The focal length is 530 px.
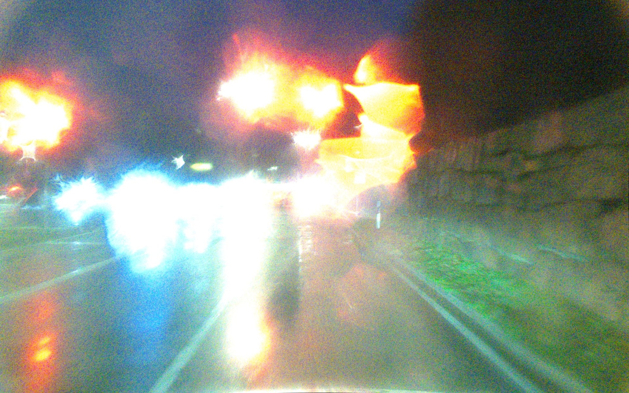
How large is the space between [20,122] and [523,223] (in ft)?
153

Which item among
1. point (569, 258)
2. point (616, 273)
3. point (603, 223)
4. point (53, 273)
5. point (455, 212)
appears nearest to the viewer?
point (616, 273)

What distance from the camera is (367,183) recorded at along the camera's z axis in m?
28.7

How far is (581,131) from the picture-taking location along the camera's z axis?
6.57 metres

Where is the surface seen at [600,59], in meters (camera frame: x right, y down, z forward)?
(6.80, -3.09, 12.83)

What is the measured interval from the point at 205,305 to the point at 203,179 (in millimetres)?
31617

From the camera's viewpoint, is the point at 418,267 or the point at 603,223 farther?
the point at 418,267

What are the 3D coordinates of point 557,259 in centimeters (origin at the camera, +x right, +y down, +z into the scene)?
(304, 81, 675)

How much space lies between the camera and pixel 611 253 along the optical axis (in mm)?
5758

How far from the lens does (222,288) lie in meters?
8.24

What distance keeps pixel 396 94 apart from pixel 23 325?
28.5m

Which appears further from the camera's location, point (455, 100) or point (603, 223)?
point (455, 100)

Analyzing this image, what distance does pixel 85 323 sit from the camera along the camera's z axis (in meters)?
6.08

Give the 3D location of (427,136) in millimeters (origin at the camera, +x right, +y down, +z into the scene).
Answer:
(6678, -3347, 32658)

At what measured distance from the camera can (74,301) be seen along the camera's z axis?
6.97 m

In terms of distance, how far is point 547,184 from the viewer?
287 inches

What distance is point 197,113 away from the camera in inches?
1479

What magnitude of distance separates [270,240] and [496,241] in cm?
850

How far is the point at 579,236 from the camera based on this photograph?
6.40m

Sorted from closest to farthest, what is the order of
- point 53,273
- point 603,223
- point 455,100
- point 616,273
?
point 616,273 → point 603,223 → point 53,273 → point 455,100

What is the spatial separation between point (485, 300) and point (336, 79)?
2259 cm

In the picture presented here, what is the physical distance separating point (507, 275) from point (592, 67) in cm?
809

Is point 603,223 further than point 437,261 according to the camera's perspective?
No
